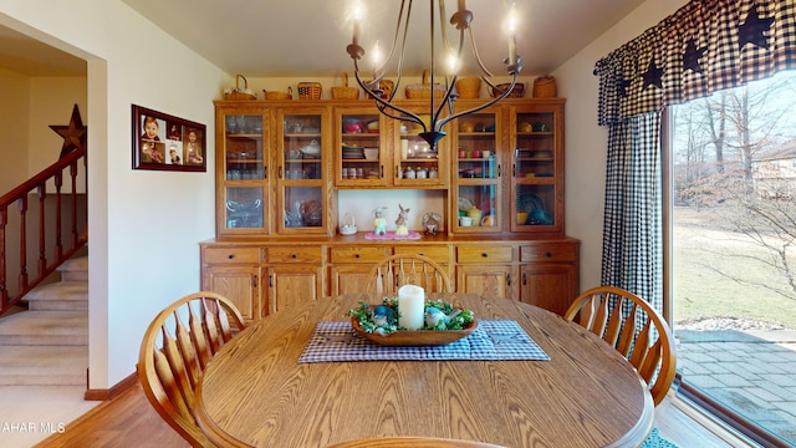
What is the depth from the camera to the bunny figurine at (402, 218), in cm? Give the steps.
Opposite edges: (400, 204), (399, 236)
True size across the view ~ 29.3 cm
Apparent size = sqrt((400 - 399)**2 + (236 - 204)**2) = 32 px
Focal length ~ 360 px
Distance = focal length * true size / apparent size = 360 * 29.3 / 32 = 329.6 cm
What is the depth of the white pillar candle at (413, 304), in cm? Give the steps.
Opposite edges: (411, 284), (411, 330)
True size across the view ~ 15.6 cm
Apparent size = 330 - 284 = 46 px
Distance = focal length * true size / apparent size = 360 * 15.6 / 46 = 122.1 cm
